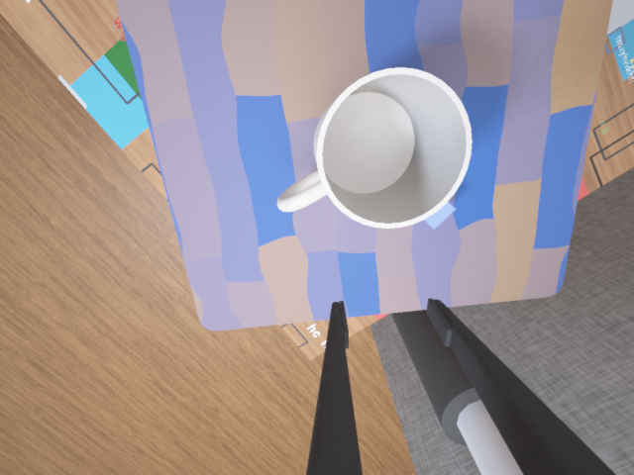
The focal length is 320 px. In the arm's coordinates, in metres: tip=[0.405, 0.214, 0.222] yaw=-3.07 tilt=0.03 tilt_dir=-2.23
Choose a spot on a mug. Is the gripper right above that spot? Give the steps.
Mug: at (387, 149)
Where the gripper would land: (336, 193)
Error right in the image ≈ 0.043 m
Error up in the image ≈ 0.037 m
Image right, in the arm's axes = (cos(yaw), sin(yaw)) = (cos(-3.07), sin(-3.07)) = (-0.997, -0.072)
Image up, in the arm's axes = (-sin(yaw), cos(yaw)) = (0.072, -0.997)
Move = error right × image right + error up × image up = 0.043 × (-0.997, -0.072) + 0.037 × (0.072, -0.997) = (-0.040, -0.040) m
Goal = tip + move = (0.405, 0.214) + (-0.040, -0.040) = (0.365, 0.174) m
Length of the move = √((-0.040)² + (-0.040)²) = 0.057 m
Lined up (within 0.02 m)? 0.057 ≥ 0.02, so no
